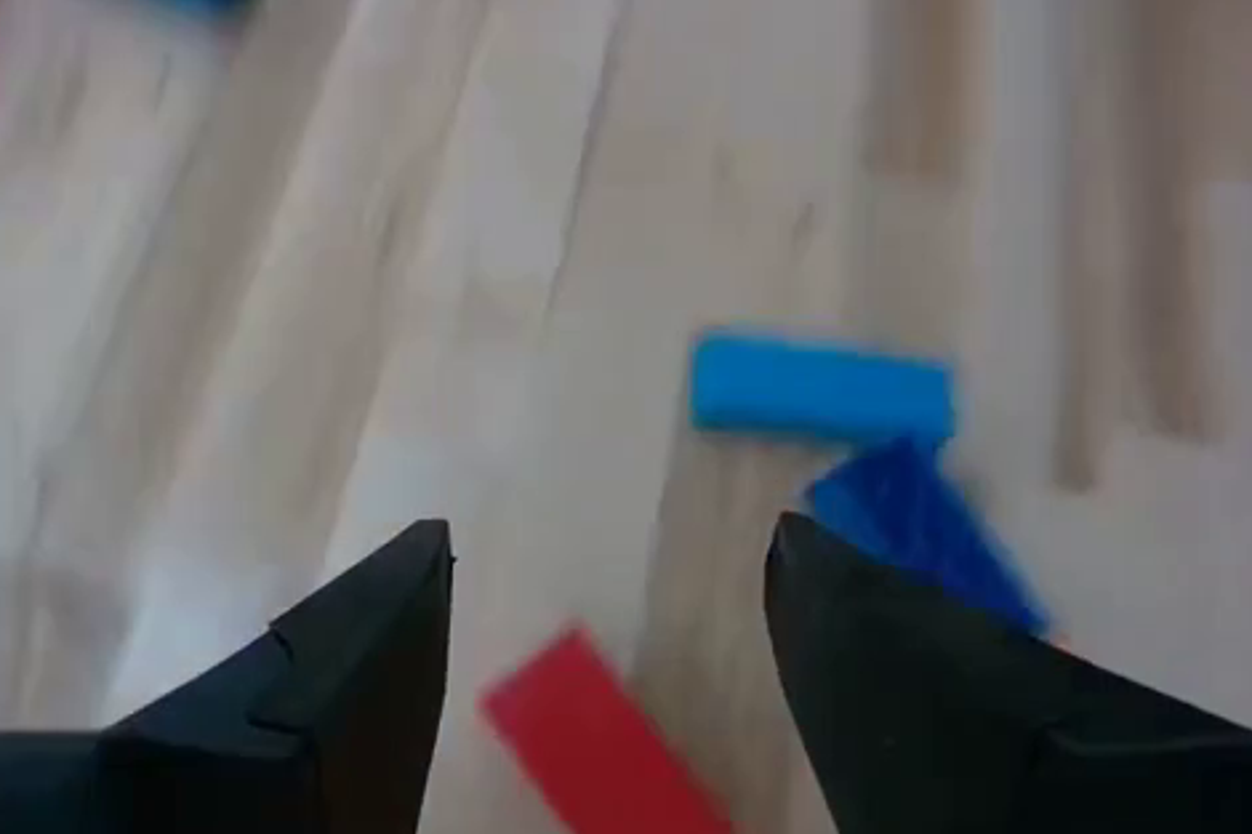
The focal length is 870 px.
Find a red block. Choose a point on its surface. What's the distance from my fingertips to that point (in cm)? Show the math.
Where the fingertips would meet: pixel (604, 564), depth ≈ 11.0 cm
Red block: pixel (608, 766), depth ≈ 19.5 cm
Forward = object depth - fingertip depth = 19.5 - 11.0 = 8.5 cm
Right of the fingertips ≈ 0.9 cm
Down from the fingertips ≈ 6.1 cm
Straight-line distance = √(forward² + right² + down²) = √(8.5² + 0.9² + 6.1²) = 10.5 cm
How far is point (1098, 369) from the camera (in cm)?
28.2
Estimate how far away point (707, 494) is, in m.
0.251
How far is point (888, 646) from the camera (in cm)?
7.5
